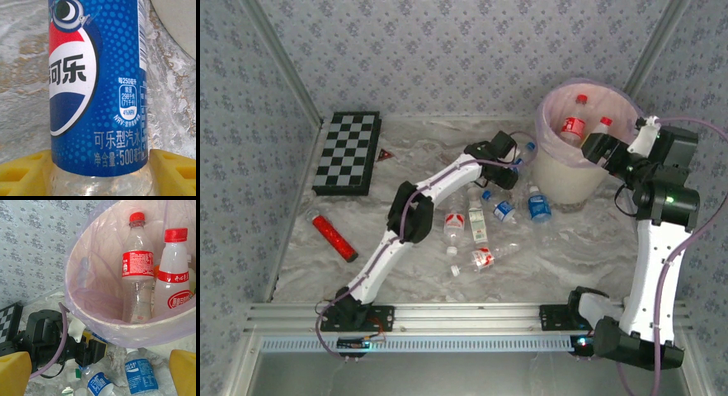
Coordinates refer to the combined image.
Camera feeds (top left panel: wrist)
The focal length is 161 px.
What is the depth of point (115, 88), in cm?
6.3
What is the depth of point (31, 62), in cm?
12.6
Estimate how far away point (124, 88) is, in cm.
6.5
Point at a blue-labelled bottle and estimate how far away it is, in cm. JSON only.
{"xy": [97, 90], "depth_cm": 6.2}
